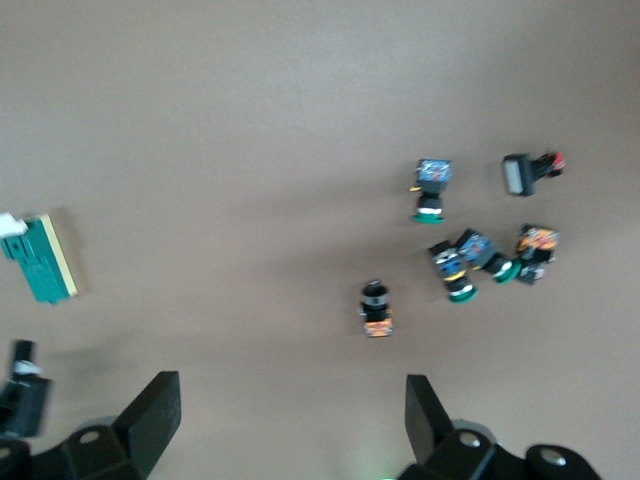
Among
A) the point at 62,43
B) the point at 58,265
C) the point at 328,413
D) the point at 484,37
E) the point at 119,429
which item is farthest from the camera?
the point at 328,413

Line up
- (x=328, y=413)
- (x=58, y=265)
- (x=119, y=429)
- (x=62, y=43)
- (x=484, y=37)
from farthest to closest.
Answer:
(x=328, y=413), (x=58, y=265), (x=62, y=43), (x=484, y=37), (x=119, y=429)

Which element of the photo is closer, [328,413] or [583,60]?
[583,60]

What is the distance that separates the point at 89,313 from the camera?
1.904ft

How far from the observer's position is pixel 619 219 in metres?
0.492

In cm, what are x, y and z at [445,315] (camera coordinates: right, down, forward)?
(17.3, 10.4, 54.5)

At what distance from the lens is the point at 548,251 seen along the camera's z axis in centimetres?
48.4

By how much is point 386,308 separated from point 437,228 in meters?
0.126

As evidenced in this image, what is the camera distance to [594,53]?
439 millimetres

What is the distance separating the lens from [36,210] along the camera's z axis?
1.760 ft

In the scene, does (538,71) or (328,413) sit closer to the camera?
(538,71)

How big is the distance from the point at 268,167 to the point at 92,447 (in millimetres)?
426

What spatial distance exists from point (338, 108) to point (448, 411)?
474mm

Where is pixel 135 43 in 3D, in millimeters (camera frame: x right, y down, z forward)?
(-227, -241, 465)

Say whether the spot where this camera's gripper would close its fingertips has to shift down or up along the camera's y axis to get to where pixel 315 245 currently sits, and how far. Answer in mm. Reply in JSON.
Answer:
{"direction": "up", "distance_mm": 54}

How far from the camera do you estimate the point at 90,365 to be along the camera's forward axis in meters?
0.608

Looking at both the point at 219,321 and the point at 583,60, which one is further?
the point at 219,321

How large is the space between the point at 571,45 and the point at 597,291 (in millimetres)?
317

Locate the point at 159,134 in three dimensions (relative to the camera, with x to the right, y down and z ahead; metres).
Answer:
(-0.210, -0.138, 0.496)

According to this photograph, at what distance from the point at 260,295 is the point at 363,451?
12.37 inches

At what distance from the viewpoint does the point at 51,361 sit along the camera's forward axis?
61.1 centimetres

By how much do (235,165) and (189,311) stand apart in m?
0.228

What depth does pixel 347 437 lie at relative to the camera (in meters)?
0.618

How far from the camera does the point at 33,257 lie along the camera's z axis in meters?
0.516

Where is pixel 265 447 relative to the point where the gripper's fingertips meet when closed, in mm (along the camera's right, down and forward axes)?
(-83, 280, 470)

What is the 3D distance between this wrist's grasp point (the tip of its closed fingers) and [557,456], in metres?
0.098

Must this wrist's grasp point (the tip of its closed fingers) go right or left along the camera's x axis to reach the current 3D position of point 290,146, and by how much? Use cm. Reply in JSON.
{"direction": "left", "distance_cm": 3.0}
